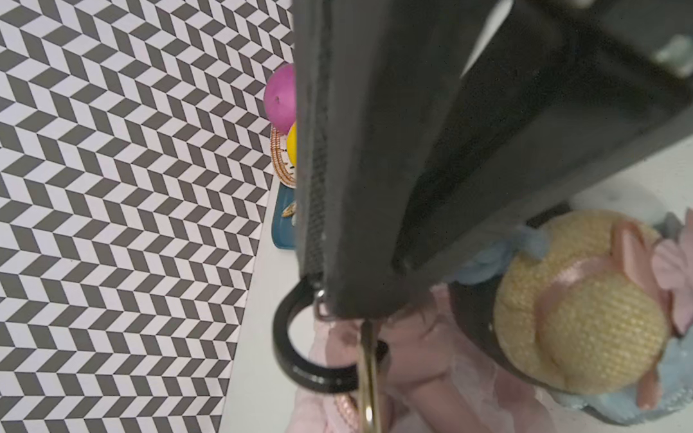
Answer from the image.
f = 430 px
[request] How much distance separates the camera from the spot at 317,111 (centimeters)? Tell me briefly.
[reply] From where the picture was taken, the spot at 317,111 is about 6.8 cm away.
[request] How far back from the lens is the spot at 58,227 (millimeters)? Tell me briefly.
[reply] The spot at 58,227 sits 490 mm from the camera.
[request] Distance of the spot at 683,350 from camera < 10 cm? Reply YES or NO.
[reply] NO.
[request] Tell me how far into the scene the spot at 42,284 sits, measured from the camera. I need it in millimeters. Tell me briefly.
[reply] Measured from the camera, the spot at 42,284 is 486 mm away.
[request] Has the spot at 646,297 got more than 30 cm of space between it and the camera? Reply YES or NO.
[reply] NO.
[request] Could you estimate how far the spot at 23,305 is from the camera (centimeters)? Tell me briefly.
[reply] The range from the camera to the spot at 23,305 is 47.5 cm.
